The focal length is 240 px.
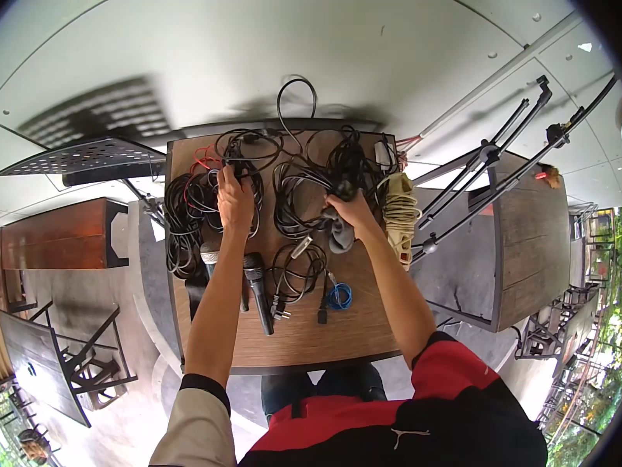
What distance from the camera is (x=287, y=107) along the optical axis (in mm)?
511

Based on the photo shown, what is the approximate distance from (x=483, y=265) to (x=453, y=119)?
4.543 ft

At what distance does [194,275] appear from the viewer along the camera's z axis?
1.630 feet

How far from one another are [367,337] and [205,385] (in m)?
0.444

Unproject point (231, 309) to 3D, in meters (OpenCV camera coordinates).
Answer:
(-0.119, 0.115, 0.334)

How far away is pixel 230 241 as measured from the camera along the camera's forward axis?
393mm

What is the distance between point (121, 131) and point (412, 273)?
5.177 ft

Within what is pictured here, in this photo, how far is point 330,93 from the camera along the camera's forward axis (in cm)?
50.8

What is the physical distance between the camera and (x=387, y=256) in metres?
0.393

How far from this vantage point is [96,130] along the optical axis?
15.81 inches

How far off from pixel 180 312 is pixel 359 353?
0.468 m

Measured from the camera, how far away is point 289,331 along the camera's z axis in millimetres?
538

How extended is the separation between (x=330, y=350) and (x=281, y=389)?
0.631 ft

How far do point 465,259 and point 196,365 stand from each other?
5.643ft

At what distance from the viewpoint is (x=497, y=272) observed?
665 mm

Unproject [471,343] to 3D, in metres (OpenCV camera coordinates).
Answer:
(1.276, 0.830, 1.408)

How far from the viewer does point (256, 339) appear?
52.4cm

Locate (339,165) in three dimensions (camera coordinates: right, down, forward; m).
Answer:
(0.069, -0.160, 0.550)
